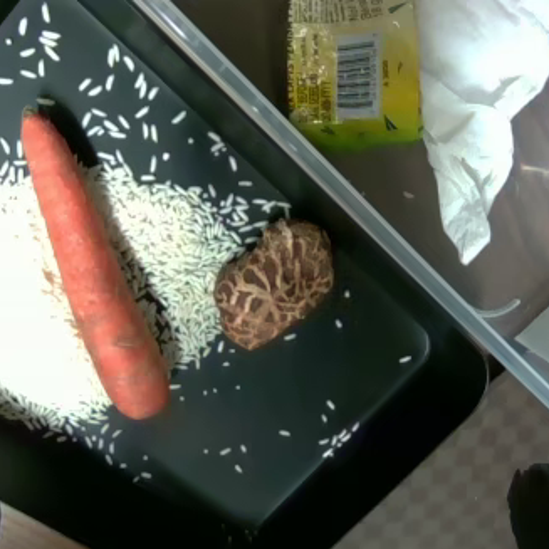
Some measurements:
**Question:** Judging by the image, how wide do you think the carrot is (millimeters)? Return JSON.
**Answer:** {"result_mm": 23}

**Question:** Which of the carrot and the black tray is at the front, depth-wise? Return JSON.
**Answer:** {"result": "carrot"}

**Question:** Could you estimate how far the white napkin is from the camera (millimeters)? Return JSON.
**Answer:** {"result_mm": 218}

